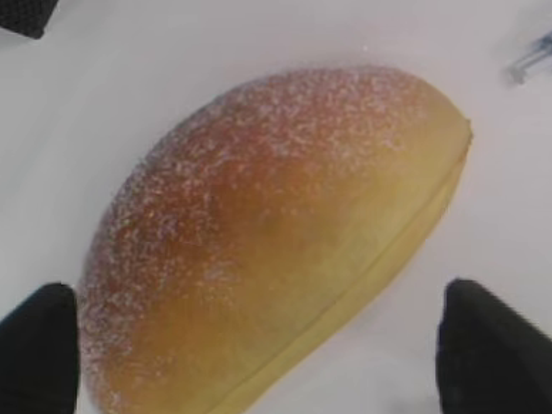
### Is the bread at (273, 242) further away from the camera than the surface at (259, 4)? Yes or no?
No

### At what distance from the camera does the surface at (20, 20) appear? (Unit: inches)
Approximately 7.6 inches

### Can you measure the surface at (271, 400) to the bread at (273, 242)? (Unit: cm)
Approximately 8.2 centimetres

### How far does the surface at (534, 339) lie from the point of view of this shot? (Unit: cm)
Approximately 10.0 centimetres

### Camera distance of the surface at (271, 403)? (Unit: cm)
Approximately 21.1 centimetres

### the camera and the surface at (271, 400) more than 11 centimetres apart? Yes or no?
Yes

